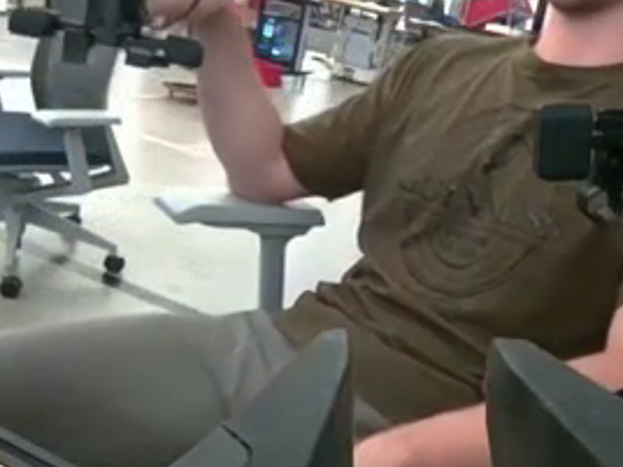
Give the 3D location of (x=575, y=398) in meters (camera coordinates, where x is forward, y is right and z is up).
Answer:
(0.081, 0.029, -0.018)

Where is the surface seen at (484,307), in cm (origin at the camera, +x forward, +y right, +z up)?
(63.3, 14.8, -6.3)

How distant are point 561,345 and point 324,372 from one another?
1.897 ft

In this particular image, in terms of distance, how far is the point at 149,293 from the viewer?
2483 mm

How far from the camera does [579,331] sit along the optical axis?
620mm

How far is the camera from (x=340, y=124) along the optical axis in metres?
0.762

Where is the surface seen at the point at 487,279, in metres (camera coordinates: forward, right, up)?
(0.634, 0.150, -0.040)

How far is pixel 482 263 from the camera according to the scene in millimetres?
638

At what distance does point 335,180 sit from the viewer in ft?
2.560

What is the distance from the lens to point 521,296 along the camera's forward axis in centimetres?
62.0

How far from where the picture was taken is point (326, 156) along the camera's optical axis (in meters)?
0.769

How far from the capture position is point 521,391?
8.7 cm

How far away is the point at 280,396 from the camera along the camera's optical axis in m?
0.085
